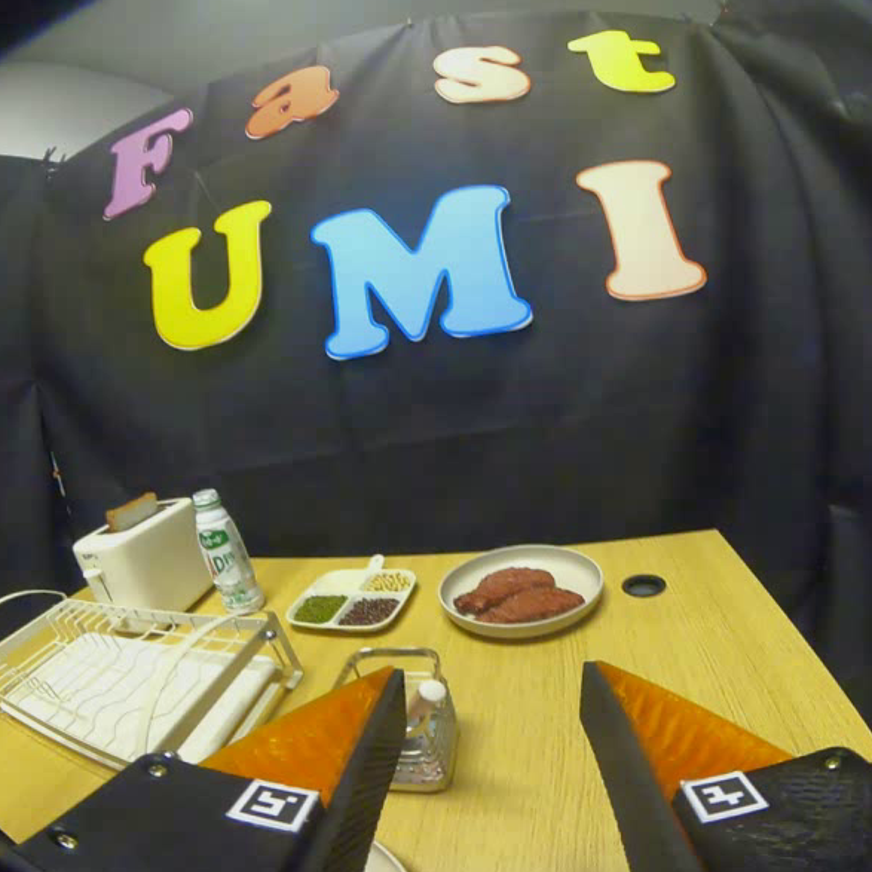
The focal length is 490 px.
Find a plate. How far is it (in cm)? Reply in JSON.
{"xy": [578, 572], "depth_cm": 60.7}
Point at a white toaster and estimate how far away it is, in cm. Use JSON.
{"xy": [143, 565], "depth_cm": 52.0}
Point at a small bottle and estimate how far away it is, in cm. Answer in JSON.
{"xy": [228, 562], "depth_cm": 57.1}
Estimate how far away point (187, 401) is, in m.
0.793
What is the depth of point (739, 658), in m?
0.390
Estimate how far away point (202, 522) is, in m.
0.556
